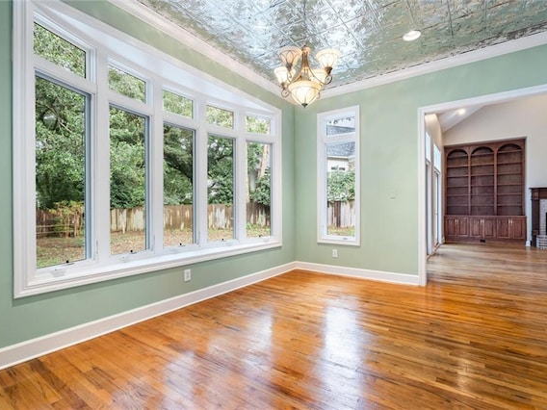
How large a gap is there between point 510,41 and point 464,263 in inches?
160

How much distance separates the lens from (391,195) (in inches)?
166

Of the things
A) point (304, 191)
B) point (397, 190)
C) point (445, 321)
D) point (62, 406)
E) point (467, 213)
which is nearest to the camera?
point (62, 406)

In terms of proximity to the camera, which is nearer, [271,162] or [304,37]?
[304,37]

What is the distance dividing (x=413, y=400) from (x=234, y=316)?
1875 mm

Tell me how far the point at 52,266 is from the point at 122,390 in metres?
1.38

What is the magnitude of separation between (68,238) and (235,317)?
5.79ft

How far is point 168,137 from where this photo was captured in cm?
350

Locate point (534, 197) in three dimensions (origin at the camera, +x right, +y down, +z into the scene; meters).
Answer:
(7.69, -0.21, 7.76)

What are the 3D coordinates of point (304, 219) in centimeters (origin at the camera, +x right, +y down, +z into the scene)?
(60, 28, 513)

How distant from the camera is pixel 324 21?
3.02m

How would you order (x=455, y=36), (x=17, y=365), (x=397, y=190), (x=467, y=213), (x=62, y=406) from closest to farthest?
(x=62, y=406)
(x=17, y=365)
(x=455, y=36)
(x=397, y=190)
(x=467, y=213)

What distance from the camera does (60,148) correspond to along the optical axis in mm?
2596

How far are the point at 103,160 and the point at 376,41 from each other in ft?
11.1

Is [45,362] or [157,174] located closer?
[45,362]

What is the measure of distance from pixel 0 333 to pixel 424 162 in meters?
4.87

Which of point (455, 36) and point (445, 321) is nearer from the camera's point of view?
point (445, 321)

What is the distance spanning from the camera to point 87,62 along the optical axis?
9.08ft

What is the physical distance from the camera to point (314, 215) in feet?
16.4

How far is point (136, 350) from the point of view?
2.33 m

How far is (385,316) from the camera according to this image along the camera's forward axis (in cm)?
290

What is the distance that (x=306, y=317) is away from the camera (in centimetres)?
293

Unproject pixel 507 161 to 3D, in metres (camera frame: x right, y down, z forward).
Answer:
(7.54, -1.40, 8.53)
